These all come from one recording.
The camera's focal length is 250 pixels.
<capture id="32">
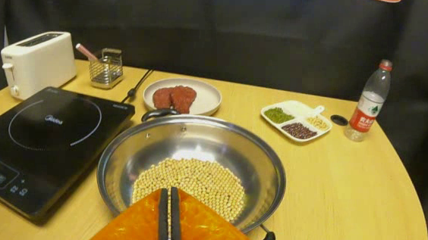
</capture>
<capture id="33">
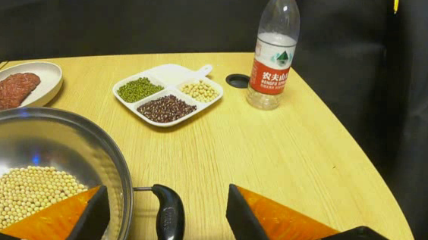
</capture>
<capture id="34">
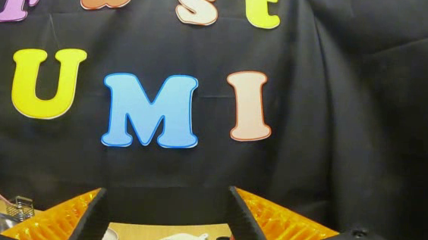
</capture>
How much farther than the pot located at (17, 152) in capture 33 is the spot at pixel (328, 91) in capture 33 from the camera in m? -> That's about 0.469 metres.
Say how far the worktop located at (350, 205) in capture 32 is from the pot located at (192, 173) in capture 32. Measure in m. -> Straight line: 0.306 metres.
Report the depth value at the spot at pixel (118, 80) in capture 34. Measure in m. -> Approximately 0.851 metres.
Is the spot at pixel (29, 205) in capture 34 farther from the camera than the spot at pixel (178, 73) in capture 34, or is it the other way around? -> The spot at pixel (178, 73) in capture 34 sits farther back.
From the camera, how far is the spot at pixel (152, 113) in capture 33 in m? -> The camera is 0.361 metres from the spot at pixel (152, 113) in capture 33.
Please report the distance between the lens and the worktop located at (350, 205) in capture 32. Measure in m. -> Maybe 0.377 metres.
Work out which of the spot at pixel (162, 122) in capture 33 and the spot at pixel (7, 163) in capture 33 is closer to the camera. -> The spot at pixel (7, 163) in capture 33, I think.
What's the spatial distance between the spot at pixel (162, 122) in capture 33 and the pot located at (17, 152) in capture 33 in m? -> 0.207 metres or so.
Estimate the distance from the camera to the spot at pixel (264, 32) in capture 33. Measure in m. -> Roughly 0.336 metres from the viewpoint.
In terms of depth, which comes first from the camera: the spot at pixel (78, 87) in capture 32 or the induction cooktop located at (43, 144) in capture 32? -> The induction cooktop located at (43, 144) in capture 32, I think.
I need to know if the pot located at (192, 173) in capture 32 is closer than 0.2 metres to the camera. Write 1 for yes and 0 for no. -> 0
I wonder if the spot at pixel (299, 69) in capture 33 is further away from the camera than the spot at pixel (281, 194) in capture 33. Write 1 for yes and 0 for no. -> 1
